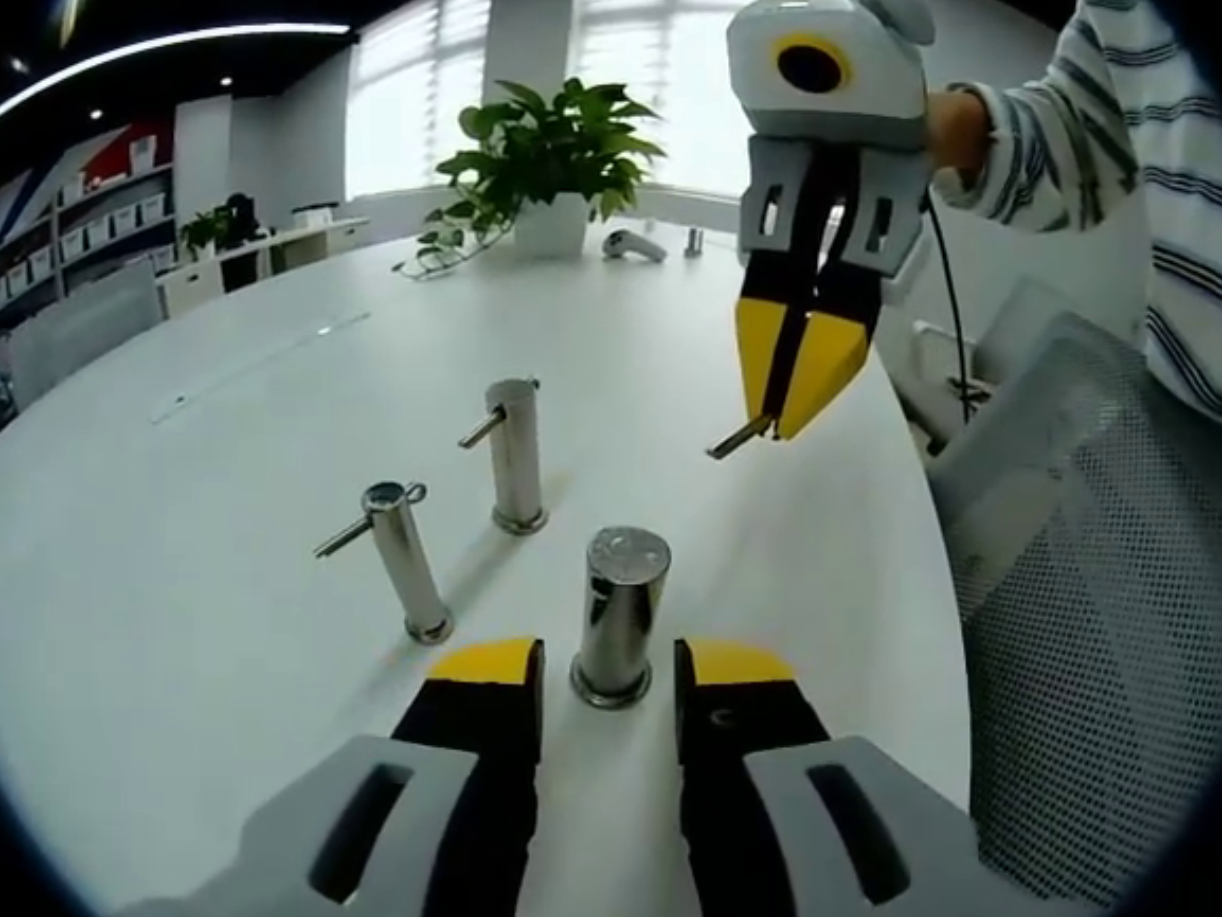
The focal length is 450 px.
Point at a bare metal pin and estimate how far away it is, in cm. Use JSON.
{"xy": [621, 606], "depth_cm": 10.1}
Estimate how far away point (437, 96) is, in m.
2.397
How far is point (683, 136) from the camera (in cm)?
193.9
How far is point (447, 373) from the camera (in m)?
0.333
